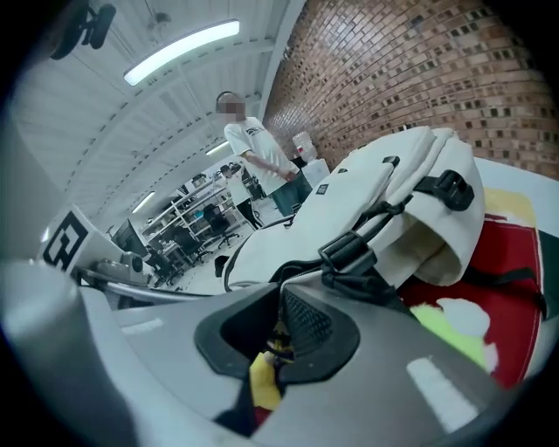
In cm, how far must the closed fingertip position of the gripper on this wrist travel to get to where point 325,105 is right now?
184.2

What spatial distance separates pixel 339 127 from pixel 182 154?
410.7cm

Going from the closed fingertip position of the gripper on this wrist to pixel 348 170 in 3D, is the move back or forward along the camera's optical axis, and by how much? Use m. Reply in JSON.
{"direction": "forward", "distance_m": 0.156}

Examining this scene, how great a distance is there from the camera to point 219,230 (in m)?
3.575

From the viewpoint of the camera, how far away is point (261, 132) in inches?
41.09

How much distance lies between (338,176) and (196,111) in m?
3.208

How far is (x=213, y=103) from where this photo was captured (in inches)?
77.33

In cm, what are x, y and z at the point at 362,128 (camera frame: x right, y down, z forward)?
(78.8, -88.9, 102.6)

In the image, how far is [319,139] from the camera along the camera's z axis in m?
1.711

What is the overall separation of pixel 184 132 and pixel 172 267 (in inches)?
142.51

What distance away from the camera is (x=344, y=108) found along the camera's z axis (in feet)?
3.425

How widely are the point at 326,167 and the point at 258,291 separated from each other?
76.66 inches

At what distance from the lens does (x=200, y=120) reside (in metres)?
2.232

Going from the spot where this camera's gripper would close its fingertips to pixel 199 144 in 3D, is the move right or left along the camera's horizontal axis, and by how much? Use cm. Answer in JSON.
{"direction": "left", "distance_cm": 240.9}

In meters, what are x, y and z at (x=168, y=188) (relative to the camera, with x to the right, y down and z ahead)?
(-3.931, -1.064, 3.625)

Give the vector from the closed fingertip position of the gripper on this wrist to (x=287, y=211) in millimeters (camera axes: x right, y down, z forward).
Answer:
(54, -121, 1100)

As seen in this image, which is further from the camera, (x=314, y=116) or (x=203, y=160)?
(x=203, y=160)

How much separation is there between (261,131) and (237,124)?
228 millimetres

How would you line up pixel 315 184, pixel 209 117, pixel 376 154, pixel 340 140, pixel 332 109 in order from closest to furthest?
1. pixel 376 154
2. pixel 332 109
3. pixel 340 140
4. pixel 315 184
5. pixel 209 117

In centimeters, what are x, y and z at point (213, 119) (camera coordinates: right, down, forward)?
(-163.9, -237.4, 247.0)

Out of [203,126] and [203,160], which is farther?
[203,160]

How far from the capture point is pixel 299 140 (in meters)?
1.688

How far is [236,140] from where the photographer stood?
3.271ft

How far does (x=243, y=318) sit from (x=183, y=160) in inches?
194.00

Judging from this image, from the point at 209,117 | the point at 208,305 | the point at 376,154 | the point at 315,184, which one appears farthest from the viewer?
the point at 209,117

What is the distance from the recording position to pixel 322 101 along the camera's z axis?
47.48 inches

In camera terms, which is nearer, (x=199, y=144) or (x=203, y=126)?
(x=203, y=126)
